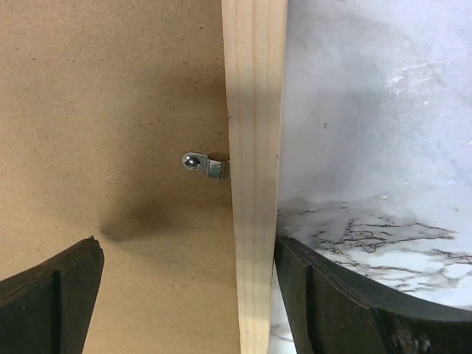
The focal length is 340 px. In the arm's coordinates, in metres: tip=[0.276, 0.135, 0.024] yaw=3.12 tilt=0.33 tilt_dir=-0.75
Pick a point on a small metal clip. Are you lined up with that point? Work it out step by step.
Small metal clip: at (218, 169)
Where the gripper would land: (192, 235)
Offset right in the picture ≈ 0.011 m
Offset up in the picture ≈ 0.037 m
Picture right, in the arm's axes = (cos(yaw), sin(yaw)) = (cos(3.12), sin(3.12)) = (-1.000, 0.022)
Picture up, in the arm's axes = (-sin(yaw), cos(yaw)) = (-0.022, -1.000)
Move = offset right × picture right + offset up × picture up = 0.011 × (-1.000, 0.022) + 0.037 × (-0.022, -1.000) = (-0.012, -0.037) m
Goal = tip + move = (0.276, 0.135) + (-0.012, -0.037) = (0.264, 0.098) m
Distance to move = √((-0.012)² + (-0.037)²) = 0.039 m
Lined up (within 0.02 m)? 0.039 ≥ 0.02, so no
